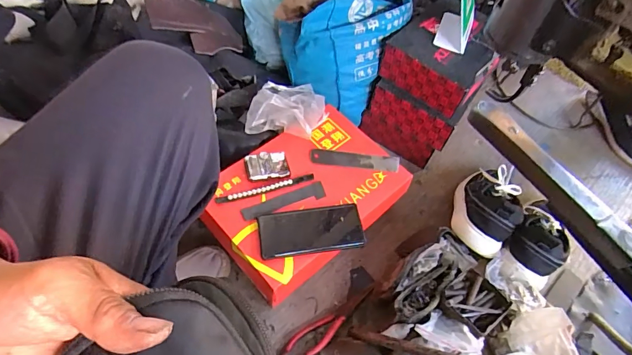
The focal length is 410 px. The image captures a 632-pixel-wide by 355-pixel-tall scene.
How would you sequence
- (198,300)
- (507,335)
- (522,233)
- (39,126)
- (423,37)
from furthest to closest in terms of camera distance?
(423,37) → (522,233) → (507,335) → (39,126) → (198,300)

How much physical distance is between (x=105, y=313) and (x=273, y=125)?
0.54 m

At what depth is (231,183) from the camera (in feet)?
2.16

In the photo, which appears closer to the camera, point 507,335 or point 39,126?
point 39,126

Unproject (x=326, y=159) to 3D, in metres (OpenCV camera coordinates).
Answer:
(0.018, -0.031, 0.695)

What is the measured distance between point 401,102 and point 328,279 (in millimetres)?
349

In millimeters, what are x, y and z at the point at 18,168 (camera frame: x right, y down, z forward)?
(-245, -8, 333)

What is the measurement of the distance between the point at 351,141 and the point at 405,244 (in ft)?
0.71

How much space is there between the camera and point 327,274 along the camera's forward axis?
718 mm

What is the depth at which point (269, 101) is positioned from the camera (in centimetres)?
68.7

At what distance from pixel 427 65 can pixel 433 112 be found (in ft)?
0.28

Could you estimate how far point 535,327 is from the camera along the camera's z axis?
0.56m

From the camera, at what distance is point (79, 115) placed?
359 millimetres

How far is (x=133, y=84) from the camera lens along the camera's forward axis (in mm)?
374

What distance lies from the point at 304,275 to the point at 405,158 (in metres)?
0.36

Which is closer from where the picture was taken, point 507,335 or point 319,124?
point 507,335

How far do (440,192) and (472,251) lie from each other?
0.20 meters

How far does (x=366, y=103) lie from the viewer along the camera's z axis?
2.636 feet

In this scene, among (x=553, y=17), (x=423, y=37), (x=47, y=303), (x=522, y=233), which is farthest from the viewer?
(x=423, y=37)

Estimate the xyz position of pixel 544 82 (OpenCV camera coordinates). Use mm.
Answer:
(533, -223, 945)

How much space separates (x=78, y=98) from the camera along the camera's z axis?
1.191ft

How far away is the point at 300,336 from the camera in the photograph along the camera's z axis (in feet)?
2.14

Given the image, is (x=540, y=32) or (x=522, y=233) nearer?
(x=540, y=32)
